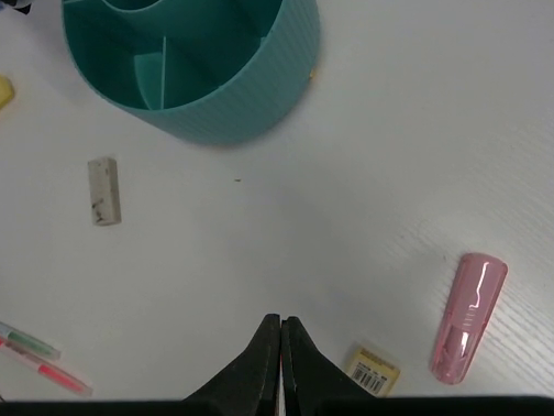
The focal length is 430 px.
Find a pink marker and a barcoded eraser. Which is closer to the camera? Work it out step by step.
Pink marker: at (479, 280), depth ~ 26.7 cm
Barcoded eraser: at (102, 168), depth ~ 35.4 cm
Compare the depths: 26.7 < 35.4
Answer: pink marker
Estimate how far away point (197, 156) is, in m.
0.338
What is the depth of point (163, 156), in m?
0.347
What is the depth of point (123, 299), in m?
0.355
